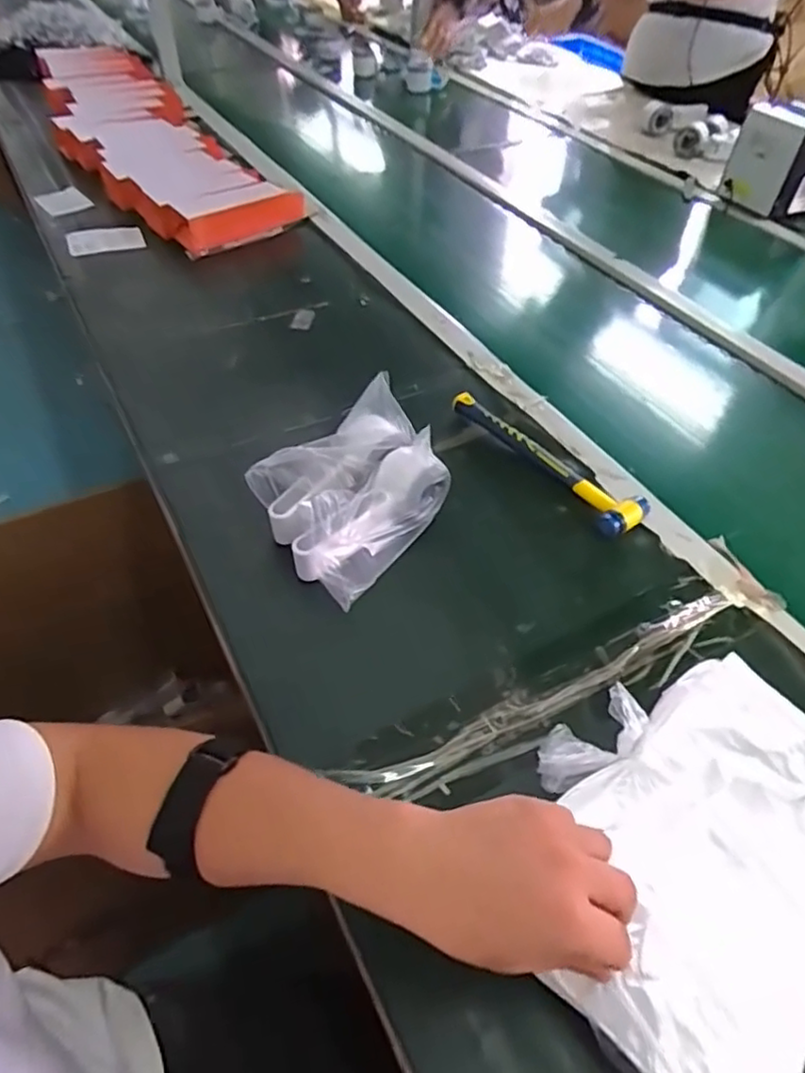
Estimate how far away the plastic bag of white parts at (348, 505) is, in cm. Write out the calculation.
Edges: (276, 542), (430, 430)
True size across the view ~ 17.8 cm
Size in the image = sqrt((430 - 276)**2 + (542 - 430)**2) = 190 px
Focal length ~ 650 px
Distance from the camera = focal length * true size / size in the image = 650 * 17.8 / 190 = 60.9 cm
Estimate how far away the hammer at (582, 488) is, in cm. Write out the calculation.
Edges: (453, 408), (642, 521)
True size across the view ~ 23.2 cm
Size in the image = sqrt((642 - 453)**2 + (521 - 408)**2) = 220 px
Distance from the camera = focal length * true size / size in the image = 650 * 23.2 / 220 = 68.5 cm
